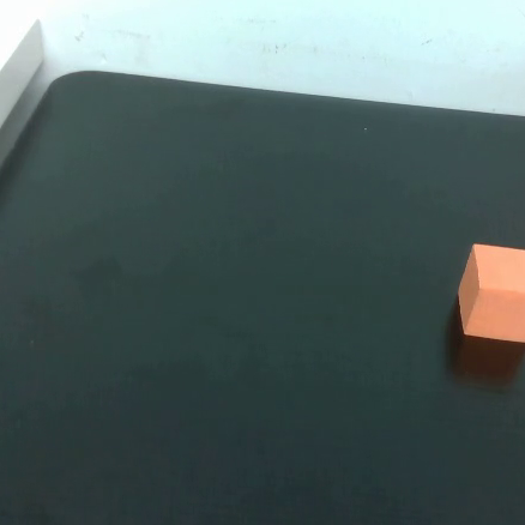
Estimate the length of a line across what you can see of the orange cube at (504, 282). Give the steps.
Real span ≈ 5.2 cm
Edge pixels: (496, 339), (509, 248)
Span in pixels = sqrt((509 - 496)^2 + (339 - 248)^2) = 92 px
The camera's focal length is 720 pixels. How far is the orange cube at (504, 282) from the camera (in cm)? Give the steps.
Distance = focal length * real span / span in pixels = 720 * 5.2 / 92 = 40.7 cm
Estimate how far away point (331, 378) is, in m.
0.37
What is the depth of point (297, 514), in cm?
31.2
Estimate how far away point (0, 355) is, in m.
0.36
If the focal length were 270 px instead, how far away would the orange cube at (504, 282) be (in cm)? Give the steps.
Distance = focal length * real span / span in pixels = 270 * 5.2 / 92 = 15.3 cm
